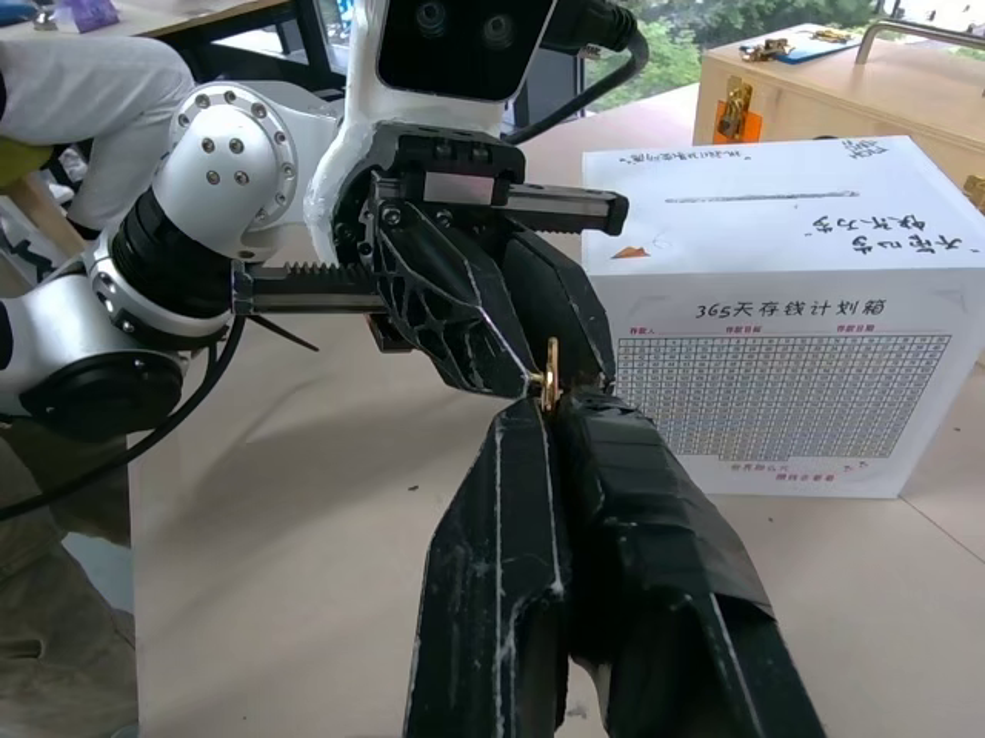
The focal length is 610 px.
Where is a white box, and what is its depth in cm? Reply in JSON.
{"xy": [785, 323], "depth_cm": 25.0}
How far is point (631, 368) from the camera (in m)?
0.272
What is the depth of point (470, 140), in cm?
16.0
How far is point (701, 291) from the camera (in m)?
0.244
